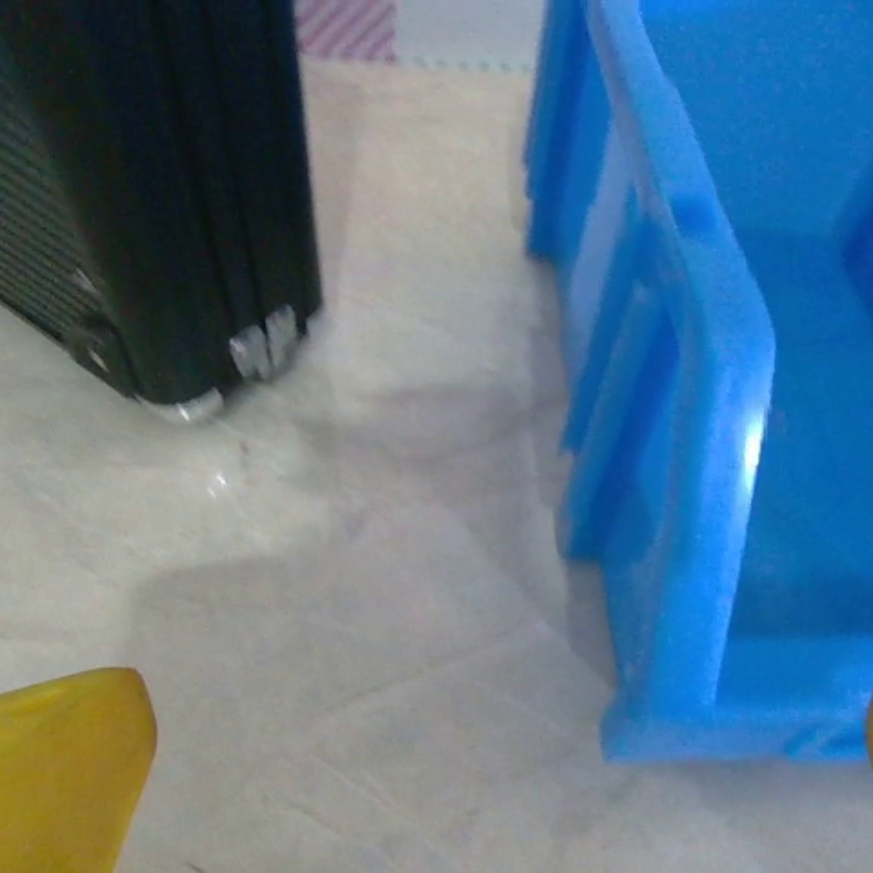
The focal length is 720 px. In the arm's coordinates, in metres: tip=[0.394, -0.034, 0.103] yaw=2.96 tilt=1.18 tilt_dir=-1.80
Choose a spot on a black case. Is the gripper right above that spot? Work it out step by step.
Black case: at (131, 182)
Where the gripper would land: (457, 850)
Offset right in the image ≈ -0.079 m
Offset up in the image ≈ 0.102 m
Image right, in the arm's axes = (cos(yaw), sin(yaw)) = (cos(2.96), sin(2.96)) = (-0.984, 0.181)
Image up, in the arm's axes = (-sin(yaw), cos(yaw)) = (-0.181, -0.984)
Move = offset right * image right + offset up * image up = -0.079 * (-0.984, 0.181) + 0.102 * (-0.181, -0.984) = (0.059, -0.115) m
New position = tip + move = (0.394, -0.034) + (0.059, -0.115) = (0.453, -0.149) m
Length of the move = sqrt(0.059^2 + (-0.115)^2) = 0.129 m
Lined up (within 0.02 m)? 0.129 >= 0.02, so no
